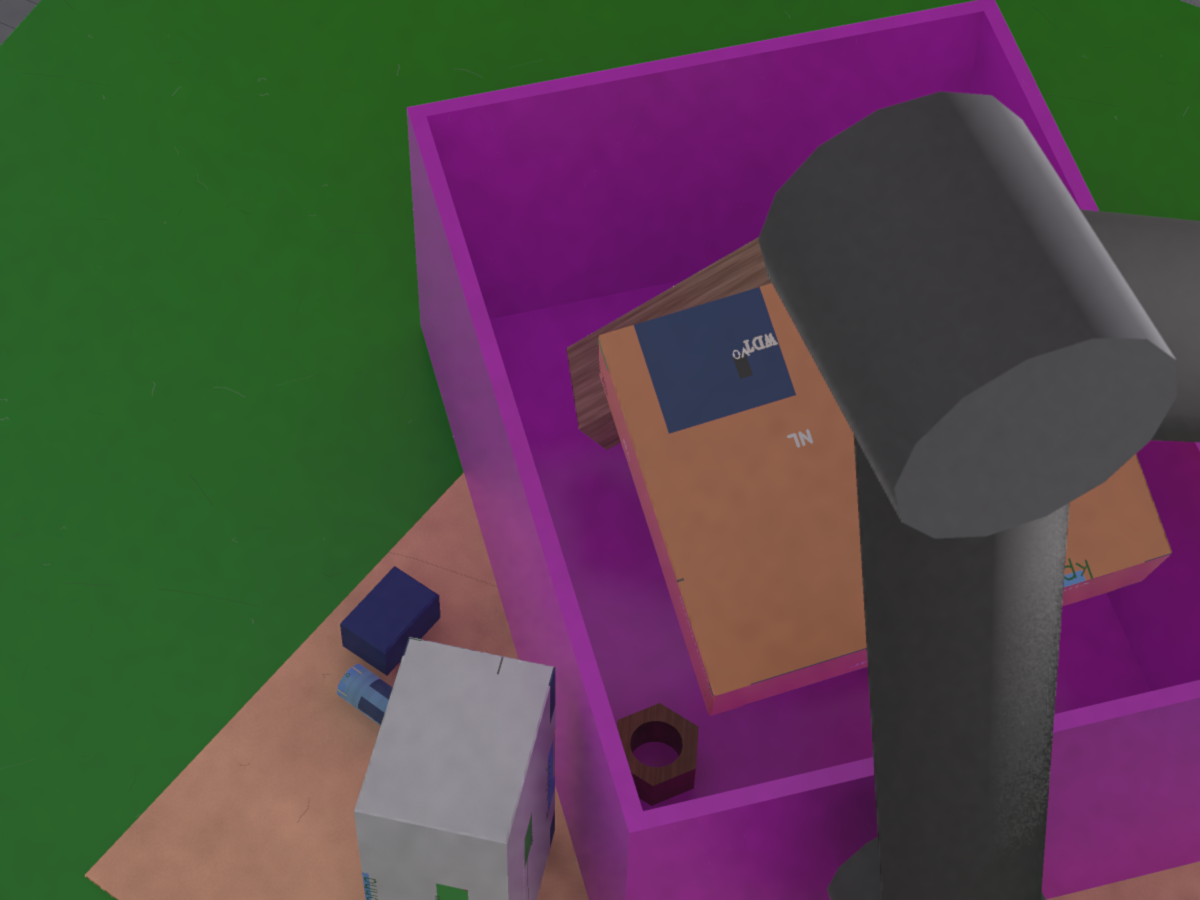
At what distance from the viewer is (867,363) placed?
0.636 meters

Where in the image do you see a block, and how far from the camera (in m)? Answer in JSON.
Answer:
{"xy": [390, 620], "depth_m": 1.267}

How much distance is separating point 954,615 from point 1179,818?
19.03 inches

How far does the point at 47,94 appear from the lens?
1.494m

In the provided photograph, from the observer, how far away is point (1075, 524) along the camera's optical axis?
3.586 ft

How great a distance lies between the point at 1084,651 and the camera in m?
1.287

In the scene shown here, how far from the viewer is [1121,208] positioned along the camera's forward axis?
1.458 m

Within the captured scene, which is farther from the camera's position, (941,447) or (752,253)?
(752,253)

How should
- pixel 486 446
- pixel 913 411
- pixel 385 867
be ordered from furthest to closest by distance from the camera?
pixel 486 446
pixel 385 867
pixel 913 411

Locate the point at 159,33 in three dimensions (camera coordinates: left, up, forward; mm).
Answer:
(256, 242, 1523)

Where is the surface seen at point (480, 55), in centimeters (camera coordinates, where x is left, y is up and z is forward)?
(6.9, 22.8, 151.7)

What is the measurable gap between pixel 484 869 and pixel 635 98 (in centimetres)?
40.8

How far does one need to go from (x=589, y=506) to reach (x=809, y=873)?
0.912 feet

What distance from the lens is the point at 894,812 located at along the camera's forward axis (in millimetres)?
877

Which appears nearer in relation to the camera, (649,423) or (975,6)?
(649,423)

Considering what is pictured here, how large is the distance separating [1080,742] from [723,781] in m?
0.214

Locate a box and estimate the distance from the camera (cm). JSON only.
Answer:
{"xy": [460, 779], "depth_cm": 107.3}

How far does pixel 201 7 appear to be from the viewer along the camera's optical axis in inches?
60.46

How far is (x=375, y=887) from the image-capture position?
3.672 ft
